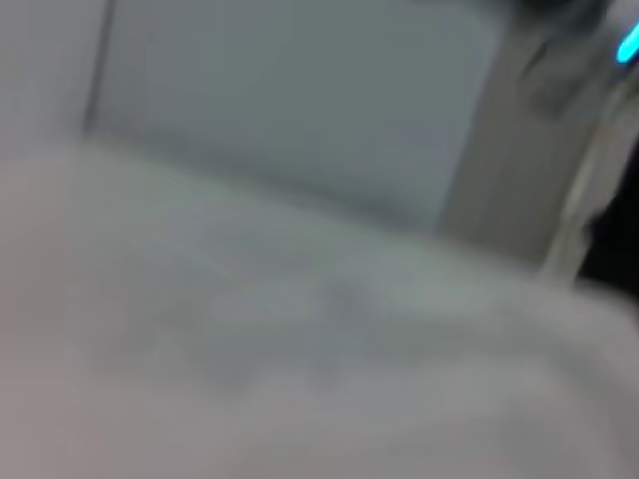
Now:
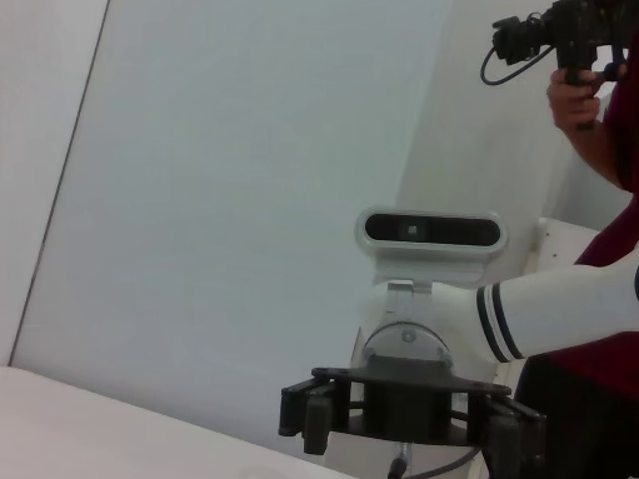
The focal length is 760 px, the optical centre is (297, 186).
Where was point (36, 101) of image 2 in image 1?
out of view
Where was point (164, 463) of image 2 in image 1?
[253, 271]
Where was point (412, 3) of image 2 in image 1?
out of view
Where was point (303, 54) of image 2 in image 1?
out of view
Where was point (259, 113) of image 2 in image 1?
out of view
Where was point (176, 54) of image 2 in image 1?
out of view
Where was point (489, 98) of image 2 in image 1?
out of view
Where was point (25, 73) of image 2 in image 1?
out of view
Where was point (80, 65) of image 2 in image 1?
out of view
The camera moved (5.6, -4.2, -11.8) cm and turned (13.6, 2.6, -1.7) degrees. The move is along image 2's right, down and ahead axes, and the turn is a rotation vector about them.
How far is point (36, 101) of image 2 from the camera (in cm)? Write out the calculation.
Same point in image 1: out of view, so can't triangulate
Depth ≈ 80.9 cm
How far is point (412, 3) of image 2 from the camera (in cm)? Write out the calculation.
Same point in image 1: out of view, so can't triangulate
Depth ≈ 89.8 cm
